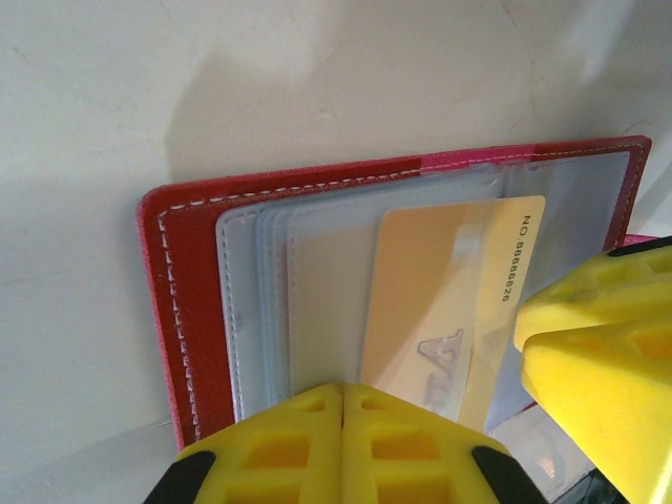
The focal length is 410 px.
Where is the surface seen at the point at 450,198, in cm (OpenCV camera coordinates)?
(2.6, -1.2, 9.2)

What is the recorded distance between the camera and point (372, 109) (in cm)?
8.3

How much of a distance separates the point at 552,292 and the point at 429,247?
4.9 cm

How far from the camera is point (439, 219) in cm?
9.2

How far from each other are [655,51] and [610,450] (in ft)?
0.409

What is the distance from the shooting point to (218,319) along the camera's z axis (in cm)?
7.5

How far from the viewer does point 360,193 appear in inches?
3.19

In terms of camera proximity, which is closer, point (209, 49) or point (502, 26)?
point (209, 49)

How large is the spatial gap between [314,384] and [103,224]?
5.3 cm

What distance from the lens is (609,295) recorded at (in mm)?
107

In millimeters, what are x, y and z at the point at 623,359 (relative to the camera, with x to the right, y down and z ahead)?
(59, 22, 83)

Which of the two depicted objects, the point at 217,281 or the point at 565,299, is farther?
the point at 565,299

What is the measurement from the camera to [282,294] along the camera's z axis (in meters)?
0.078

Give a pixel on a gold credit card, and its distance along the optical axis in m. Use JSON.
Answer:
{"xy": [453, 306], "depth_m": 0.105}

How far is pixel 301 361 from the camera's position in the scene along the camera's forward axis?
0.282 ft

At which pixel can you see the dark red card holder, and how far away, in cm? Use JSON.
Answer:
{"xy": [179, 273], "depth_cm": 6.9}

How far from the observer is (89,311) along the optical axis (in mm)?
68

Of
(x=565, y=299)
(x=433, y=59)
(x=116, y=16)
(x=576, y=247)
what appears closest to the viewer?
(x=116, y=16)

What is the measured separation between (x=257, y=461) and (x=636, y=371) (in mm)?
74
